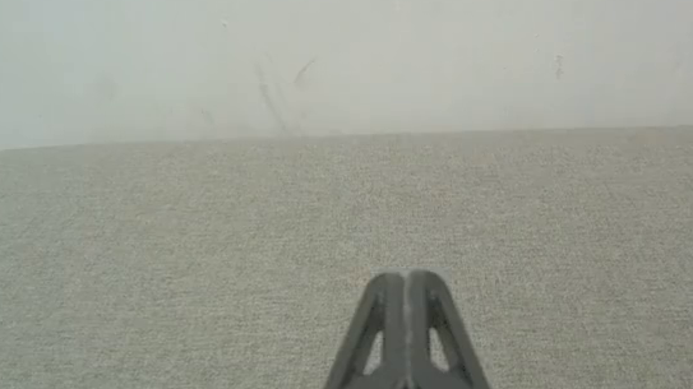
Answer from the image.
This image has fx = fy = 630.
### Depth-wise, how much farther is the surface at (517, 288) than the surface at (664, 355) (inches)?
Around 1.6 inches, I think.

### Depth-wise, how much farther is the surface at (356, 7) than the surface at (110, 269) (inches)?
Around 8.5 inches, I think.

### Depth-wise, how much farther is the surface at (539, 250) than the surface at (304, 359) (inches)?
Around 1.6 inches, I think.

